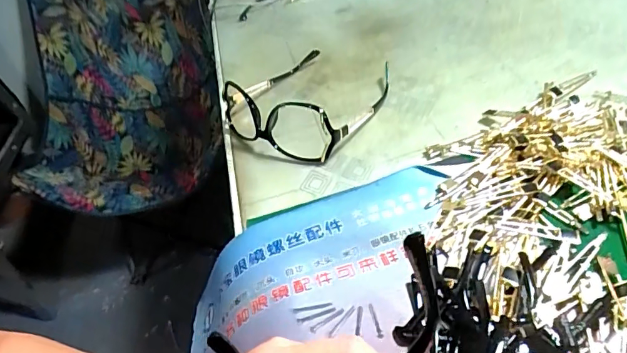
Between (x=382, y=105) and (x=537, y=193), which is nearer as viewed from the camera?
(x=537, y=193)

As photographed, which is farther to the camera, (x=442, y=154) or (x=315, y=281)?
(x=442, y=154)

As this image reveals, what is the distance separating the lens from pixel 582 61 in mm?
463

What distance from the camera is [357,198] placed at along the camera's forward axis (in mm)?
377

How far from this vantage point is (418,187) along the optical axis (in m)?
0.371

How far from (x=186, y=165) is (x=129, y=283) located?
0.443 m

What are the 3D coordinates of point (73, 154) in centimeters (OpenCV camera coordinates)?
(-64.0, -5.9, 123.1)

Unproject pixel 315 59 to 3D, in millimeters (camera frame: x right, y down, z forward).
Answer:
(2, -138, 545)

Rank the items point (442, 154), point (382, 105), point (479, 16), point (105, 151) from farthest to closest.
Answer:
point (105, 151) → point (479, 16) → point (382, 105) → point (442, 154)

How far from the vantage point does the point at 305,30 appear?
2.030 ft

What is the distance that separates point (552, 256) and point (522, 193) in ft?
0.180

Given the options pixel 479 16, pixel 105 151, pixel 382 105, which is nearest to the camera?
pixel 382 105

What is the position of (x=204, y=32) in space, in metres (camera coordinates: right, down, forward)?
(-0.280, -0.368, 1.183)

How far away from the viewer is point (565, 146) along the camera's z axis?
359 mm

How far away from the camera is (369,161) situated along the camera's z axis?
0.410 meters

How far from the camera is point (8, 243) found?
1.552 m

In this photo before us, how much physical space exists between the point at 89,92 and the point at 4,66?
0.422m

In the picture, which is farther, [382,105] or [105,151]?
[105,151]

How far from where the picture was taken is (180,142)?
1.311m

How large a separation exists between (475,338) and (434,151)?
6.88 inches

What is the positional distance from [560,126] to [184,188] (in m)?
0.924

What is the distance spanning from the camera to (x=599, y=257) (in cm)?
29.5

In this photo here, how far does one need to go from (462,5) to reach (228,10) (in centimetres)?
36.9
